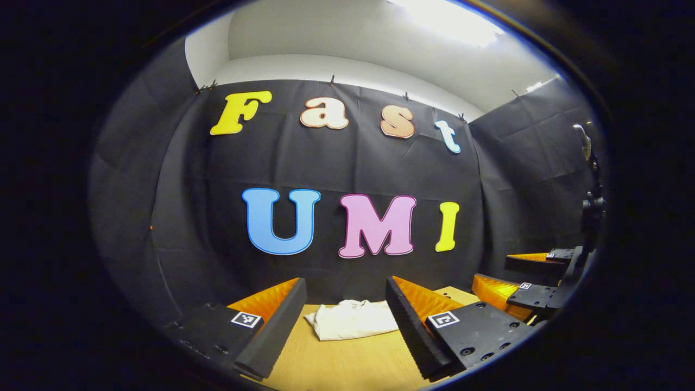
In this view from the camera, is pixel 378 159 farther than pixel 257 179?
Yes

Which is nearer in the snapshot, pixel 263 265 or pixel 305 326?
pixel 305 326

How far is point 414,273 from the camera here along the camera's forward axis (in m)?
0.765

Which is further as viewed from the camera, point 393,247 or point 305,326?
point 393,247

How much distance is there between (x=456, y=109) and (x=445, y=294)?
2.320m

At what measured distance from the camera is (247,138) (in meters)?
0.685

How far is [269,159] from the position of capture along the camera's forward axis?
0.694 m

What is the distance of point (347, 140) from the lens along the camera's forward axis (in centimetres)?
78.9

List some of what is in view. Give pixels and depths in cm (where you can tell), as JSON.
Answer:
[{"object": "wooden table", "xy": [341, 363]}, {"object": "white garment", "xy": [351, 321], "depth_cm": 55.5}]

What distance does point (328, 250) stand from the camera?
28.00 inches

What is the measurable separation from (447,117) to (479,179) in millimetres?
577

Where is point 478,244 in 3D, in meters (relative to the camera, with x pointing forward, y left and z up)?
(0.842, -0.841, -0.323)

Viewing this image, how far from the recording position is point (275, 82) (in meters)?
0.789

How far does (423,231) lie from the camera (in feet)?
2.562

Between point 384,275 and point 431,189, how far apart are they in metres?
0.540

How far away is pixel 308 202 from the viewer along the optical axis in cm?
70.6

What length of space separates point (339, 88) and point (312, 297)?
1325mm

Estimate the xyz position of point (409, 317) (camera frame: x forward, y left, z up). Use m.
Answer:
(0.072, -0.035, -0.077)
